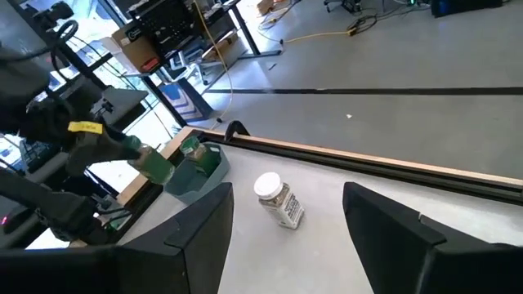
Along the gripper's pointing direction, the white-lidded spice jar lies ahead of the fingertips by two hundred fifty-eight millimetres.
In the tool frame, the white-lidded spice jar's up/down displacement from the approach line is one hundred sixty-one millimetres down.
